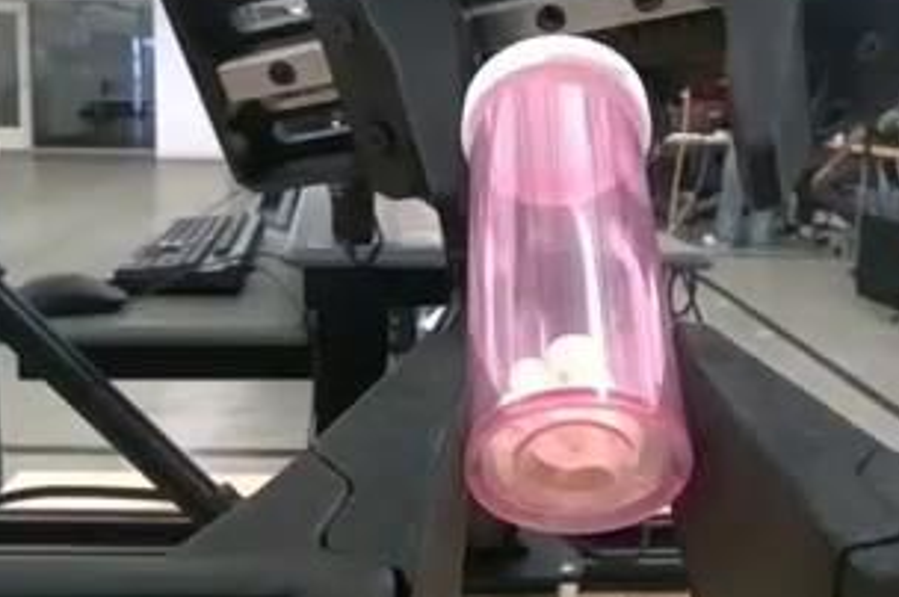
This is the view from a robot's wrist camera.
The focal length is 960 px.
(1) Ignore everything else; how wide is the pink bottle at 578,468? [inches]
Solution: 0.8 inches
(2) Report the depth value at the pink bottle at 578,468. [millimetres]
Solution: 93 millimetres
